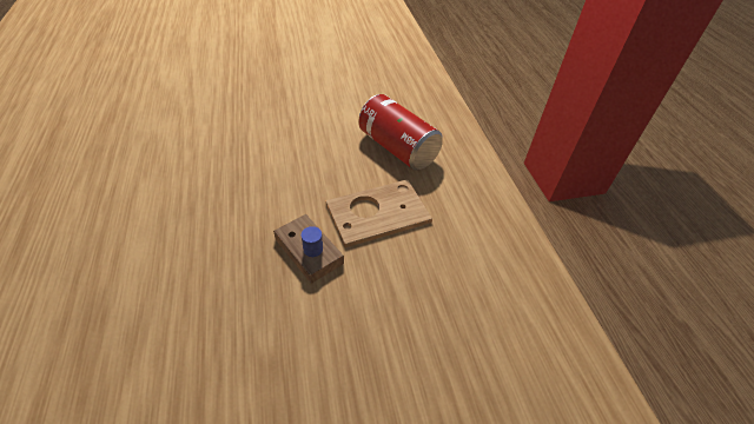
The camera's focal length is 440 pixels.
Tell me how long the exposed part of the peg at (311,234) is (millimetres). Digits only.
28
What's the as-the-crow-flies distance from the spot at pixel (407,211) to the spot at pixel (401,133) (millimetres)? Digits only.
115
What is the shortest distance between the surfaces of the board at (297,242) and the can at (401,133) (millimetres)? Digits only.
164
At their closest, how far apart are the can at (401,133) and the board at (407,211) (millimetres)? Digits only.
19
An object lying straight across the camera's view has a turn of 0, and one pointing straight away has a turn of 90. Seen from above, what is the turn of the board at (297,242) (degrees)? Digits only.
51
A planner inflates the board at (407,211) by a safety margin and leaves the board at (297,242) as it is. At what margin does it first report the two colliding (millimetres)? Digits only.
15
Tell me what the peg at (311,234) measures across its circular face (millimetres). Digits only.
24
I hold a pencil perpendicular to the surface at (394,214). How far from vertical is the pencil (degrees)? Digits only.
1
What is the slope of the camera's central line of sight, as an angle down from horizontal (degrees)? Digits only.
48
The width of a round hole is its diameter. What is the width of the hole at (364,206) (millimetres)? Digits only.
40
